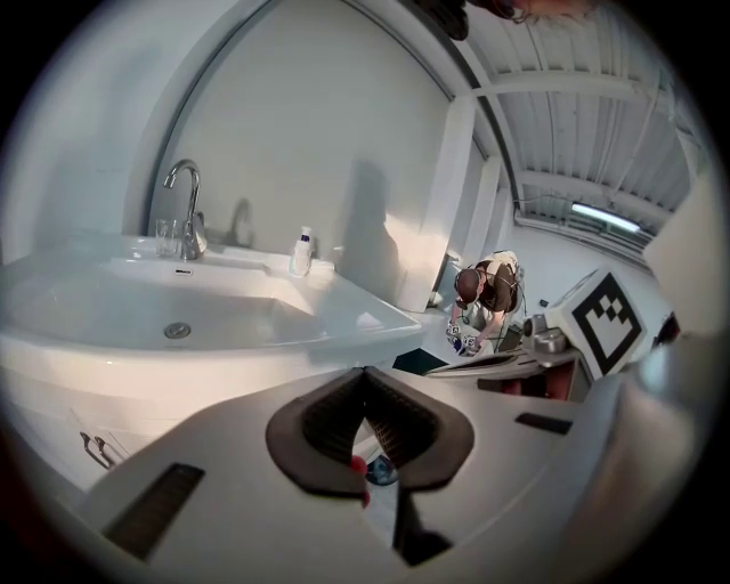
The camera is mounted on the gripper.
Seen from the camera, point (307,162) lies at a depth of 590 millimeters.
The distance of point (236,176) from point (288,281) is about 440 millimeters.
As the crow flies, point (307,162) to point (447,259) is 1604 millimeters.
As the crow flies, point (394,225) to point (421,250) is 310 millimeters.
